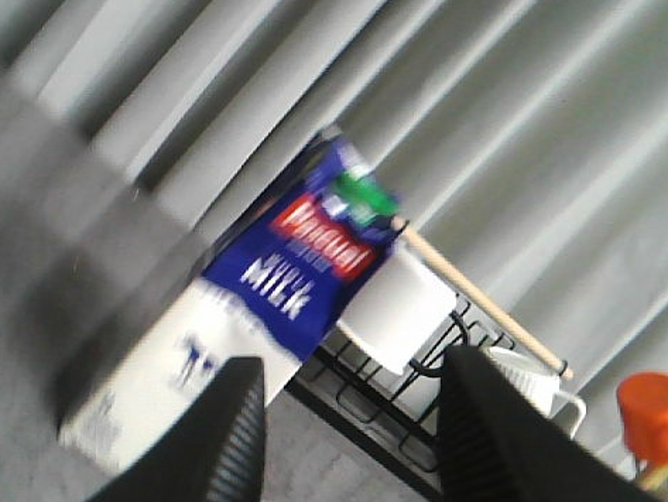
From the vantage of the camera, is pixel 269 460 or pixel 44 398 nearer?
pixel 44 398

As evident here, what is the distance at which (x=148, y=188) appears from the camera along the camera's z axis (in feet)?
2.569

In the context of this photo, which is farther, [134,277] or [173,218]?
[173,218]

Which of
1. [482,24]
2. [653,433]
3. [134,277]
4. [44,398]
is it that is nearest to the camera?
[44,398]

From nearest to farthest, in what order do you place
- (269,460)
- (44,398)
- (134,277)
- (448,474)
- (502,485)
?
(502,485)
(448,474)
(44,398)
(269,460)
(134,277)

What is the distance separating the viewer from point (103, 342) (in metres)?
0.462

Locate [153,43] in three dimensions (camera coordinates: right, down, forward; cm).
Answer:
(-19.7, -22.7, 76.2)

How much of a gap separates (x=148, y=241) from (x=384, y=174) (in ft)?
0.955

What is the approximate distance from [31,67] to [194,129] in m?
0.172

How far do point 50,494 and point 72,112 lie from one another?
0.524 m

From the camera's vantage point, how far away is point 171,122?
2.481ft

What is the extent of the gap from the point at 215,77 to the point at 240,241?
47.1cm

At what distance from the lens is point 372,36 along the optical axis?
2.446 feet

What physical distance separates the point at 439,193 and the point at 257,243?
1.622ft

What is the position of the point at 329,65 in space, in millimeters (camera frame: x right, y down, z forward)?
(-5, -203, 754)

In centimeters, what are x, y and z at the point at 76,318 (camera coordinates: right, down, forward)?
(-16.6, 4.4, 46.2)

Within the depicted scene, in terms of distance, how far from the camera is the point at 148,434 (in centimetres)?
36.2

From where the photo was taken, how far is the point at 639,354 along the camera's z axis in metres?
0.867

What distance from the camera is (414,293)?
0.587m

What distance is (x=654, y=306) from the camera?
2.778 feet

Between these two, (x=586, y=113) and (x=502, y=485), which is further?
(x=586, y=113)

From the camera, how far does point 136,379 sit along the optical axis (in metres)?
0.354

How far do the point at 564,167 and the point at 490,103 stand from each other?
116 mm
